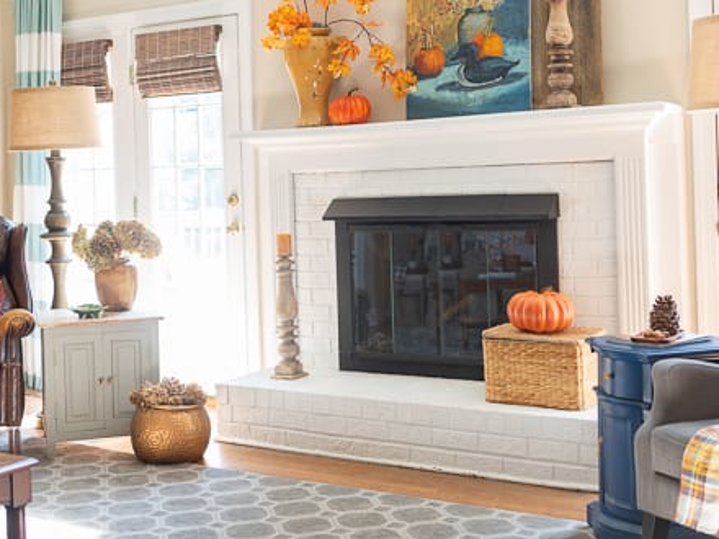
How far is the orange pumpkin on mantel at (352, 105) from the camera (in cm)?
471.1
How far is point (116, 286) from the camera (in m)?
4.727
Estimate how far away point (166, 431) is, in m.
4.203
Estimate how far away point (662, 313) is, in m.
3.266
